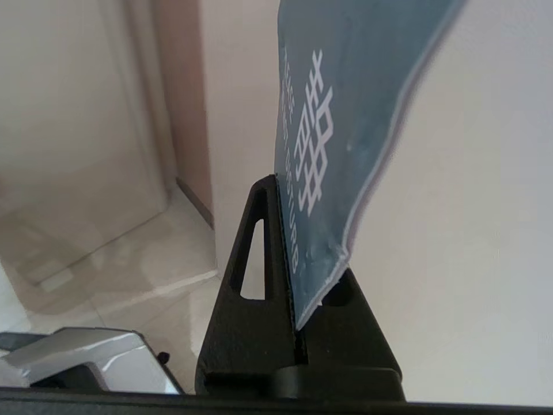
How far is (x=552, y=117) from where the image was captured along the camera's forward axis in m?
0.23

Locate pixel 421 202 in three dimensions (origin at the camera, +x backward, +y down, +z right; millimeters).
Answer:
(-346, -5, 129)

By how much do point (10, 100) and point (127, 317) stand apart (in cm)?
58.9

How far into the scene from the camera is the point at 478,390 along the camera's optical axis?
45.1cm

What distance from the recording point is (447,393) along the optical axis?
505 millimetres

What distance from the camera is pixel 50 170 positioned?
2.532 feet

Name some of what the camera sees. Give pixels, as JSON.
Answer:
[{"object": "sign", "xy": [335, 127]}]

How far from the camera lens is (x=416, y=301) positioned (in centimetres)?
43.7

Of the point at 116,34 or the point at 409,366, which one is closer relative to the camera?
the point at 409,366

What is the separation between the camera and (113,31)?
0.68 metres

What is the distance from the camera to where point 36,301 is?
951 mm

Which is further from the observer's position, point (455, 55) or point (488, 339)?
point (488, 339)

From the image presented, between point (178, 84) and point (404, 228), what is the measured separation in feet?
2.00

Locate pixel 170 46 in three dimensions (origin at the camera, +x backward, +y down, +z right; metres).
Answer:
(-0.729, -0.323, -0.215)

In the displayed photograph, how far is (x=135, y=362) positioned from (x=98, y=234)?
0.46m

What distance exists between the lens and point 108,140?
832mm

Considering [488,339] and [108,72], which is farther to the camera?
[108,72]

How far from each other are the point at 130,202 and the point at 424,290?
831 mm
